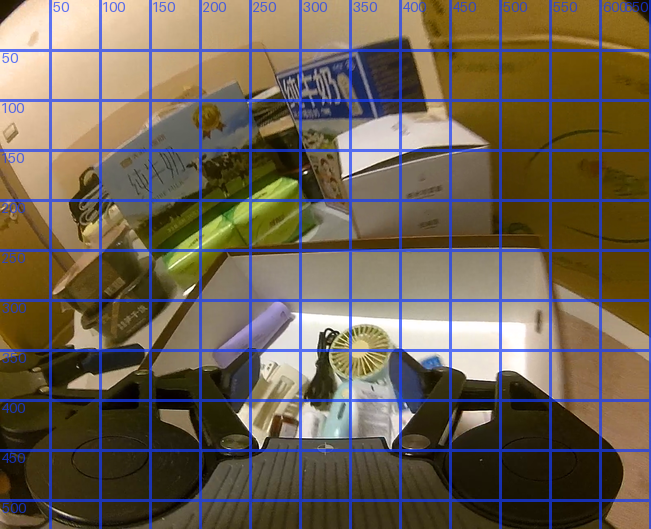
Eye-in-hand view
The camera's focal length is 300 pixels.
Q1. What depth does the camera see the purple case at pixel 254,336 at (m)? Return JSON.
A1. {"value_m": 0.360}

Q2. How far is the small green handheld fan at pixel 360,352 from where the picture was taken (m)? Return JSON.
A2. {"value_m": 0.284}

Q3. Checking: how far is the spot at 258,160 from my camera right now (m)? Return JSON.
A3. {"value_m": 0.490}

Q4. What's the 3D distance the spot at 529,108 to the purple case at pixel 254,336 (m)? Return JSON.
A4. {"value_m": 0.386}

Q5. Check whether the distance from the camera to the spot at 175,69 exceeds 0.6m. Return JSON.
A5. {"value": true}

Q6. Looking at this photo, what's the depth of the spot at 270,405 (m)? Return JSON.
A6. {"value_m": 0.279}

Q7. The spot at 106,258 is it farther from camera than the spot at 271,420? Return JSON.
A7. {"value": true}

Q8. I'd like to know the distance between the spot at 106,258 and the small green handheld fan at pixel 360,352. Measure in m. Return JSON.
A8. {"value_m": 0.450}

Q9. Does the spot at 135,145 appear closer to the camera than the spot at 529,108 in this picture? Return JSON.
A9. {"value": false}

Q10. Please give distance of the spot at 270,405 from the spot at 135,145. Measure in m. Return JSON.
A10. {"value_m": 0.417}

